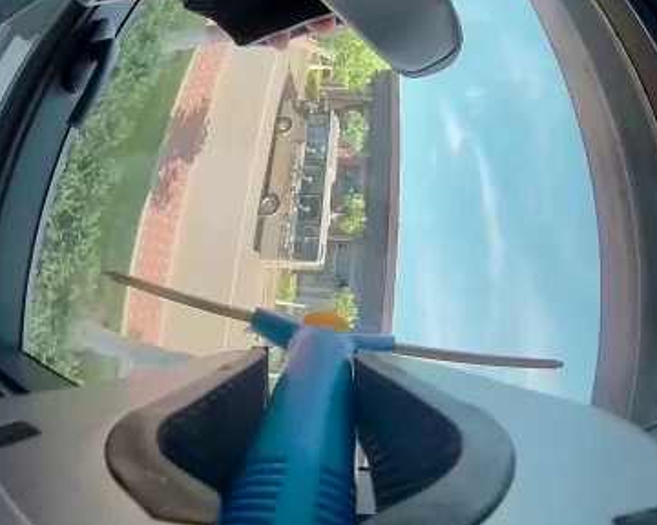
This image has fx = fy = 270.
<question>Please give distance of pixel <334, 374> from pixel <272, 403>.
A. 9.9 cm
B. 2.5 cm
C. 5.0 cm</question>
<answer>B. 2.5 cm</answer>
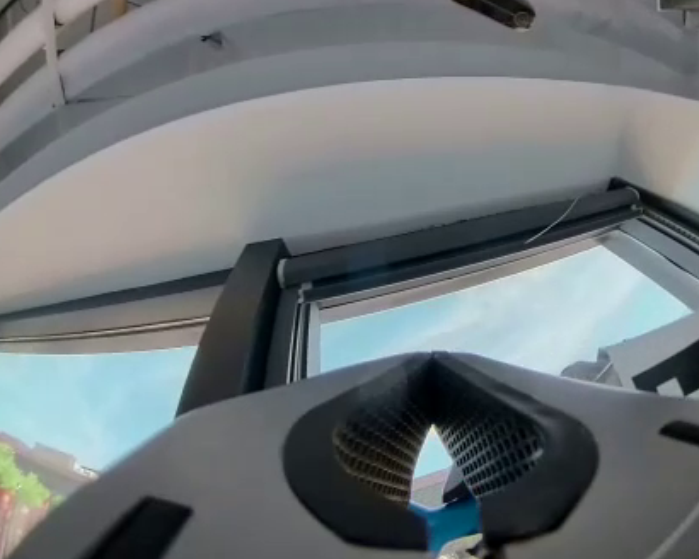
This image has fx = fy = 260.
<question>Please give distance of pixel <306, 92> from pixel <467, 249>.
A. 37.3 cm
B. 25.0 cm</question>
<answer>A. 37.3 cm</answer>
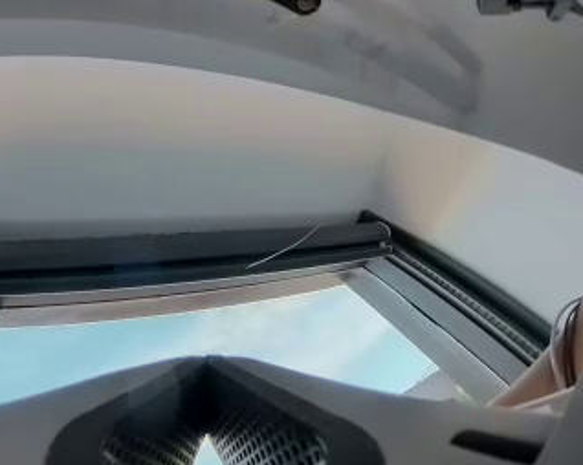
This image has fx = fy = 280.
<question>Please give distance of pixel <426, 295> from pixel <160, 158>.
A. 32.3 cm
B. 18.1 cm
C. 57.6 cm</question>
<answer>C. 57.6 cm</answer>
